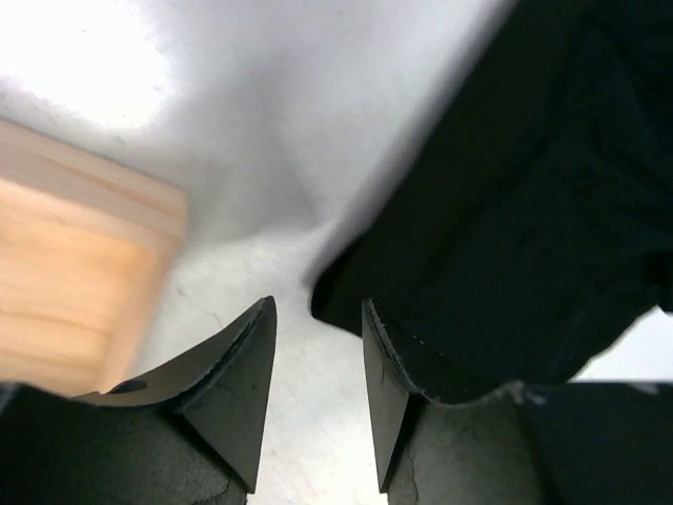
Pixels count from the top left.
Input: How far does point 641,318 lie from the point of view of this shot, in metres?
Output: 0.287 metres
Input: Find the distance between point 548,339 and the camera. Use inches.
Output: 10.4 inches
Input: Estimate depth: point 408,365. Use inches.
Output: 3.3 inches
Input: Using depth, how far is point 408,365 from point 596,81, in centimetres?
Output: 18.4 centimetres
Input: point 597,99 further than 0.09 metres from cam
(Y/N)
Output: Y
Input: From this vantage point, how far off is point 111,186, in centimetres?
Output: 13.2 centimetres
